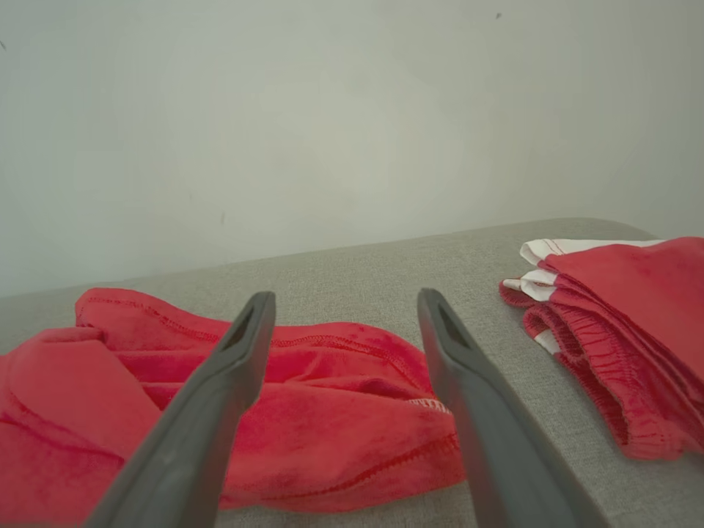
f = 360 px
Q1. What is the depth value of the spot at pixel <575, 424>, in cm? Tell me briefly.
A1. About 16.4 centimeters from the camera.

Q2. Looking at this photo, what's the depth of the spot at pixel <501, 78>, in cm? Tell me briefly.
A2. 47.3 centimeters, roughly.

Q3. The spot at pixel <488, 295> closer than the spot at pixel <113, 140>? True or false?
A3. true

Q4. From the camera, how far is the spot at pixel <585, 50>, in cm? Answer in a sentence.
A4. That's 46.4 centimeters.

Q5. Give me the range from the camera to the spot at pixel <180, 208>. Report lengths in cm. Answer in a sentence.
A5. The camera is 51.4 centimeters from the spot at pixel <180, 208>.

